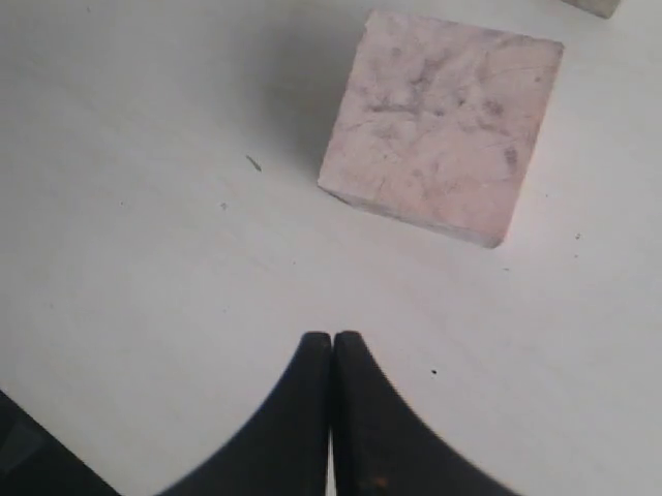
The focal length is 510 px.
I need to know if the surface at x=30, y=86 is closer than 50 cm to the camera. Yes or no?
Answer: yes
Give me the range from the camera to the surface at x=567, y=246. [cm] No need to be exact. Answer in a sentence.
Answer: The surface at x=567, y=246 has a depth from the camera of 26 cm.
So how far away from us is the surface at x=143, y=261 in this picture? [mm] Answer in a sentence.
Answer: Along the camera's viewing axis, the surface at x=143, y=261 is 325 mm out.
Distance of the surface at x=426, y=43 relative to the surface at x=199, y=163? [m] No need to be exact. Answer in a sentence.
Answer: The real-world distance between the surface at x=199, y=163 and the surface at x=426, y=43 is approximately 0.17 m.
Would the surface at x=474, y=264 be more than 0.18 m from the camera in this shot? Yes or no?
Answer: yes
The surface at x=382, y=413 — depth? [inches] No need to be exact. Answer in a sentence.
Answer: The distance from the camera to the surface at x=382, y=413 is 3 in.
